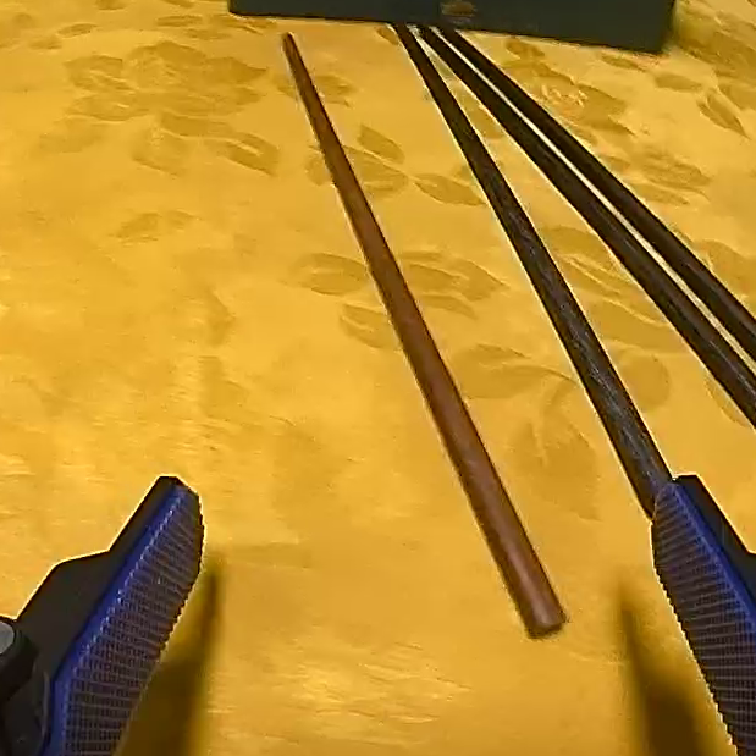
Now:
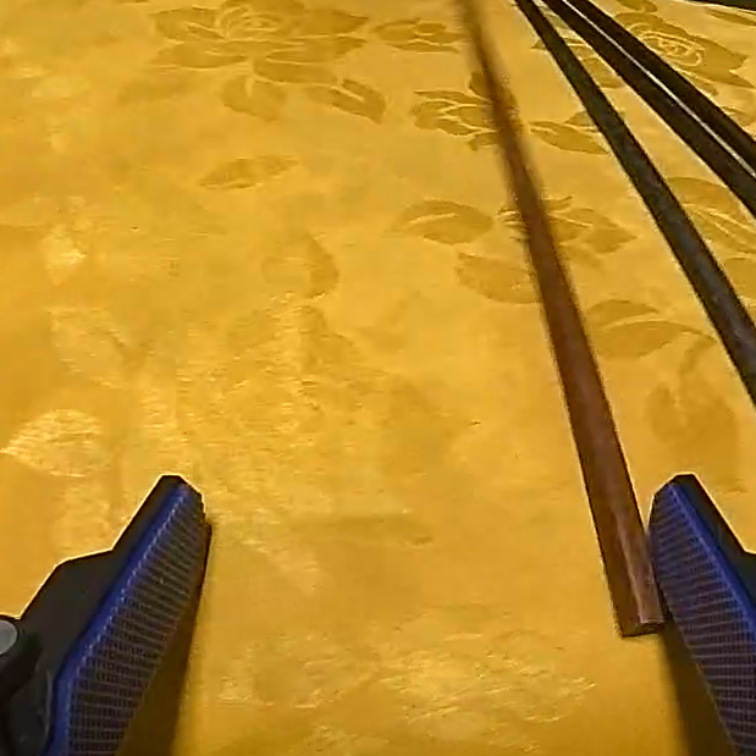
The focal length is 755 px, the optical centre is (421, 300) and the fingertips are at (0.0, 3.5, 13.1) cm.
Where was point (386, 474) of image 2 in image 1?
[277, 507]
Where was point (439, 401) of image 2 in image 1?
[323, 441]
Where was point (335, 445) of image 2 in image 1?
[232, 482]
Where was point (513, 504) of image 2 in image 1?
[389, 532]
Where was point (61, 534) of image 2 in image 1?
out of view
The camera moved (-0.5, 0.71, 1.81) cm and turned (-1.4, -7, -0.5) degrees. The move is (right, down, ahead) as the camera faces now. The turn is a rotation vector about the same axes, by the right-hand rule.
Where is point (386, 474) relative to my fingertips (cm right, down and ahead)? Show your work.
In image 1: (277, 507)
Lens distortion: too large to triangulate
Depth by eye ≈ 13.3 cm
Right of the camera = (x − centre x) × depth ÷ focal length = (386 − 421) × 13.3 ÷ 755 = -0.6 cm
Down from the camera = (y − centre y) × depth ÷ focal length = (474 − 300) × 13.3 ÷ 755 = 3.1 cm
From the fingertips = (right, down, depth) − fingertips = (-0.6, 3.1, 13.3) − (0.0, 3.5, 13.1) = (-0.6, -0.4, 0.2) cm
Would the fingertips close on that exact spot? yes
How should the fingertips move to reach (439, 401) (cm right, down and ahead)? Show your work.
In image 1: (323, 441)
Lens distortion: small
Without the rotation = (323, 441) rotated by (1.4, 7, 0.5) degrees = (415, 420)
Disparity in x = 415 − 439 = -24 px
Pixels from centre = 415 − 421 = -6 px
Depth = (focal length × move right − pixels from centre × move ahead) ÷ disparity = (755 × (-0.5) − (-6) × 1.81) ÷ (-24) = (-377.5 − (-10.86)) ÷ (-24) = -366.64 ÷ (-24) = 15.3 cm
Right of the camera = (x − centre x) × depth ÷ focal length = (439 − 421) × 15.3 ÷ 755 = 0.4 cm
Down from the camera = (y − centre y) × depth ÷ focal length = (401 − 300) × 15.3 ÷ 755 = 2.0 cm
From the fingertips = (right, down, depth) − fingertips = (0.4, 2.0, 15.3) − (0.0, 3.5, 13.1) = (0.4, -1.5, 2.2) cm
Would the fingertips close on that exact spot? no
